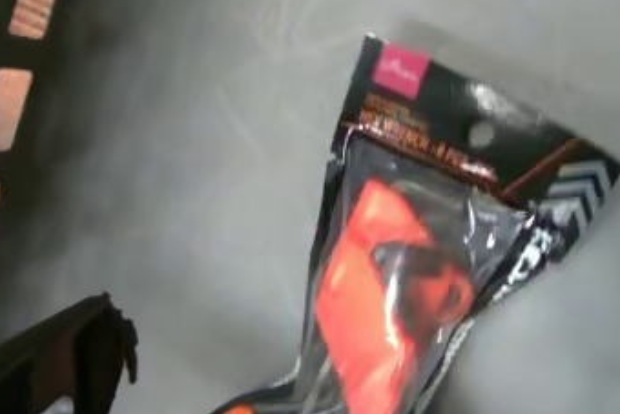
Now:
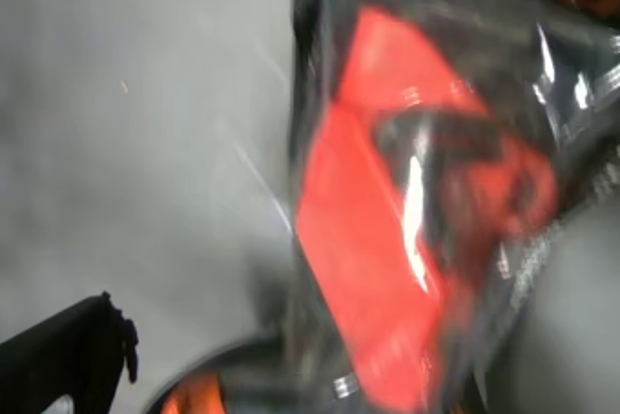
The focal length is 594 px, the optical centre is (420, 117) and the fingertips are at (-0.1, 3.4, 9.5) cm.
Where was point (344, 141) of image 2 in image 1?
[352, 257]
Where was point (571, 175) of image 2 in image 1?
[481, 288]
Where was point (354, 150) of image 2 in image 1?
[358, 262]
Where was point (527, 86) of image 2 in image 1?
[459, 235]
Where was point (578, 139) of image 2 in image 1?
[486, 267]
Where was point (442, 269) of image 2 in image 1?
[405, 338]
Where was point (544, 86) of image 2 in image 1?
[468, 235]
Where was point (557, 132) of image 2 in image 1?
[474, 262]
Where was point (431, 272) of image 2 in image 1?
[398, 339]
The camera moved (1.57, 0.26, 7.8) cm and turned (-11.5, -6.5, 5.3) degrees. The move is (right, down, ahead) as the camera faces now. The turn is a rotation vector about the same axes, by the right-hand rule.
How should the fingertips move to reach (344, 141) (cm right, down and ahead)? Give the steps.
Same point in image 1: (352, 257)
Lens distortion: small
Without the rotation = (352, 257) rotated by (11.5, 6.5, -5.3) degrees = (428, 137)
Disparity in x = 428 - 344 = 84 px
Pixels from centre = 428 - 420 = 8 px
Depth = (focal length × move right - pixels from centre × move ahead) / disparity = (594 × 1.57 - 8 × 7.8) / 84 = (932.58 - 62.4) / 84 = 870.18 / 84 = 10.4 cm
Right of the camera = (x - centre x) × depth / focal length = (344 - 420) × 10.4 / 594 = -1.3 cm
Down from the camera = (y - centre y) × depth / focal length = (141 - 117) × 10.4 / 594 = 0.4 cm
Offset = (right, down, depth) - fingertips = (-1.3, 0.4, 10.4) - (-0.1, 3.4, 9.5) = (-1.2, -3.0, 0.9) cm
Between the fingers? no
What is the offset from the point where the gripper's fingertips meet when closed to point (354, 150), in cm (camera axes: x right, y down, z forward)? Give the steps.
Same point in image 1: (358, 262)
Lens distortion: small
Without the rotation = (358, 262) rotated by (11.5, 6.5, -5.3) degrees = (434, 142)
Disparity in x = 434 - 354 = 80 px
Pixels from centre = 434 - 420 = 14 px
Depth = (focal length × move right - pixels from centre × move ahead) / disparity = (594 × 1.57 - 14 × 7.8) / 80 = (932.58 - 109.2) / 80 = 823.38 / 80 = 10.3 cm
Right of the camera = (x - centre x) × depth / focal length = (354 - 420) × 10.3 / 594 = -1.1 cm
Down from the camera = (y - centre y) × depth / focal length = (150 - 117) × 10.3 / 594 = 0.6 cm
Offset = (right, down, depth) - fingertips = (-1.1, 0.6, 10.3) - (-0.1, 3.4, 9.5) = (-1.0, -2.8, 0.8) cm
Between the fingers? no
